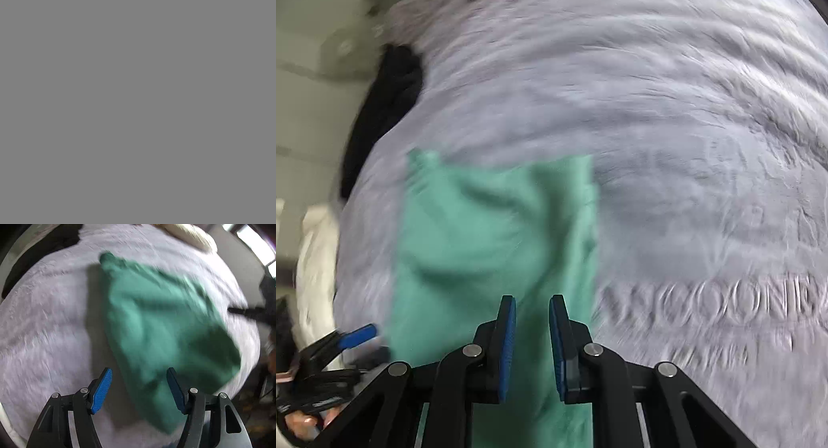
line length the surface at (x=353, y=219) to the green garment at (x=497, y=249): 51.9cm
distance from the surface at (x=498, y=73) to the surface at (x=663, y=202): 27.6cm
range the surface at (x=538, y=129) to the surface at (x=663, y=238): 15.7cm
the surface at (x=663, y=202) distance from lens: 18.1cm
range to the green garment at (x=497, y=249): 21.0cm
